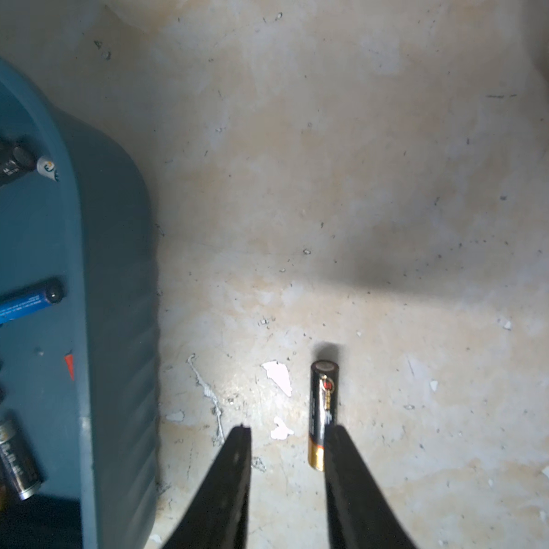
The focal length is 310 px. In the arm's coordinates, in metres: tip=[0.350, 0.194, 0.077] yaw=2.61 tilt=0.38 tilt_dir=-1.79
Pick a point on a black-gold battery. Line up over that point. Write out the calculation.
Black-gold battery: pixel (324, 368)
Going straight down, the gripper lands at: (297, 362)
Error right in the image ~ 0.012 m
Error up in the image ~ 0.001 m
Image right, in the arm's axes = (cos(yaw), sin(yaw)) = (cos(2.61), sin(2.61)) = (-0.862, 0.507)
Image up, in the arm's axes = (-sin(yaw), cos(yaw)) = (-0.507, -0.862)
Move = error right * image right + error up * image up = 0.012 * (-0.862, 0.507) + 0.001 * (-0.507, -0.862) = (-0.011, 0.005) m
Target = tip + move = (0.350, 0.194) + (-0.011, 0.005) = (0.339, 0.199) m
Distance to move = sqrt((-0.011)**2 + 0.005**2) = 0.012 m
Lined up to begin with (within 0.02 m)? 0.012 < 0.02, so yes
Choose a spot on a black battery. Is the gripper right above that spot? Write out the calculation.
Black battery: pixel (15, 454)
Going straight down, the gripper lands at: (297, 362)
Error right in the image ~ -0.158 m
Error up in the image ~ -0.055 m
Image right, in the arm's axes = (cos(yaw), sin(yaw)) = (cos(2.61), sin(2.61)) = (-0.862, 0.507)
Image up, in the arm's axes = (-sin(yaw), cos(yaw)) = (-0.507, -0.862)
Move = error right * image right + error up * image up = -0.158 * (-0.862, 0.507) + (-0.055) * (-0.507, -0.862) = (0.164, -0.033) m
Target = tip + move = (0.350, 0.194) + (0.164, -0.033) = (0.514, 0.161) m
Distance to move = sqrt(0.164**2 + (-0.033)**2) = 0.167 m
Lined up (within 0.02 m)? 0.167 >= 0.02, so no
